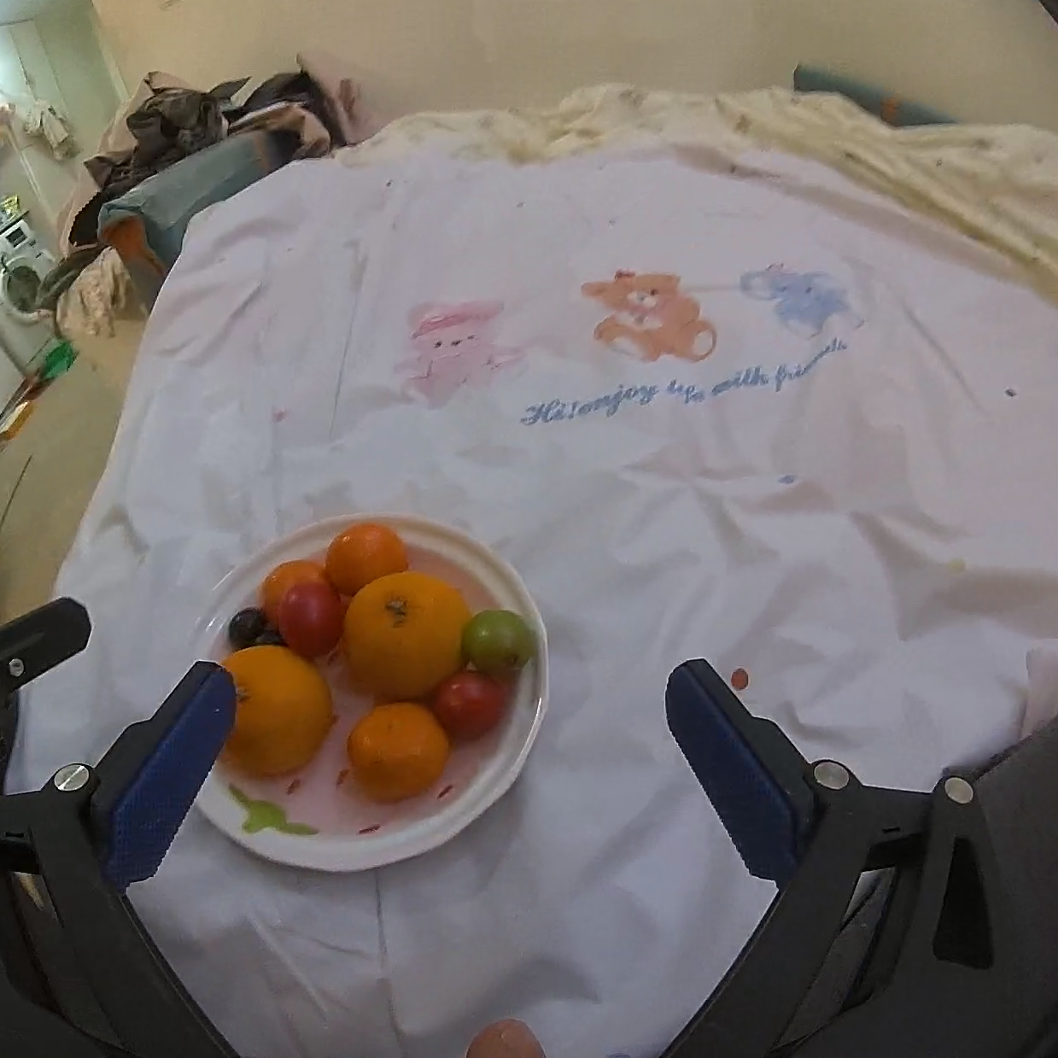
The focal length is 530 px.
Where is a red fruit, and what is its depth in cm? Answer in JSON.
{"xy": [312, 609], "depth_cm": 24.3}
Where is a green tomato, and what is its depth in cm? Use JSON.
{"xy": [497, 643], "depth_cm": 22.7}
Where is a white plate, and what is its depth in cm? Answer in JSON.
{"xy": [312, 821], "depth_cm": 20.7}
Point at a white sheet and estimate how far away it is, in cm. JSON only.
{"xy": [862, 505], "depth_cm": 25.0}
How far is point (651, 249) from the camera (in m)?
0.467
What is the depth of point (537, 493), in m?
0.316
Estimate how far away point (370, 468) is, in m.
0.363
